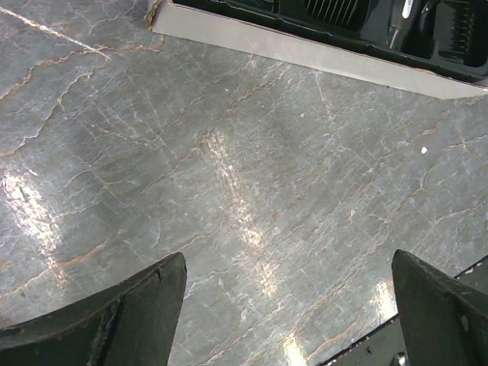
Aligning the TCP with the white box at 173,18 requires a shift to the left.
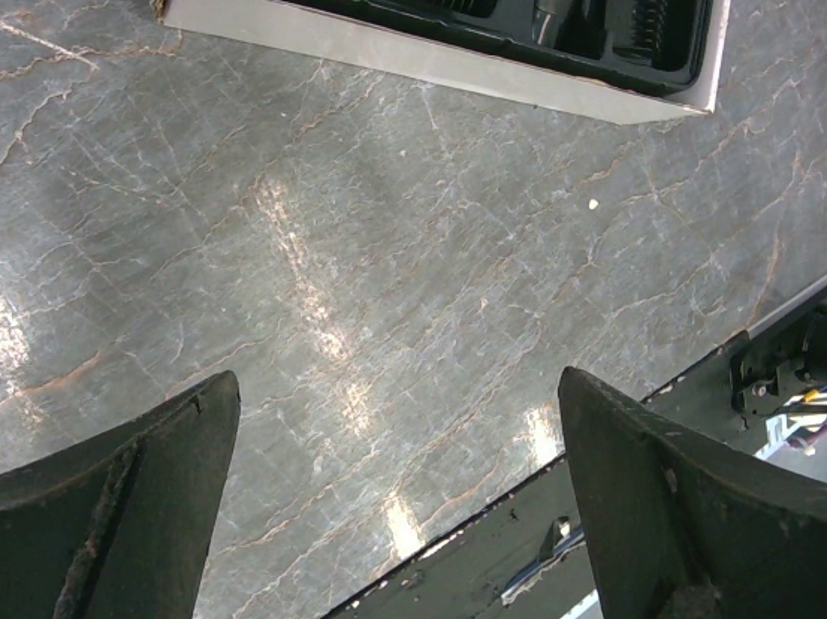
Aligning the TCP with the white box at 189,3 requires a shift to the left.
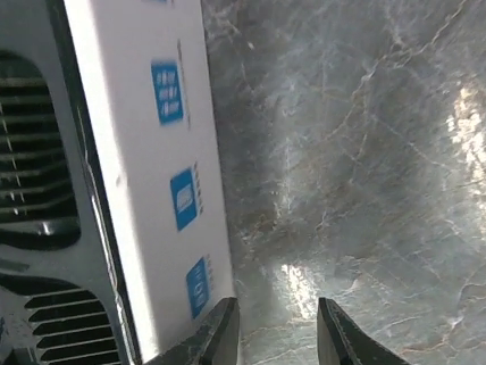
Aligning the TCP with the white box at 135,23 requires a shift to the left.
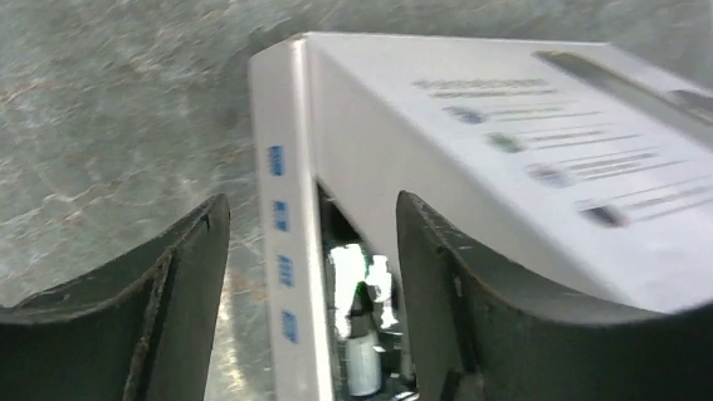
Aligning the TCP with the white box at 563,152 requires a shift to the right.
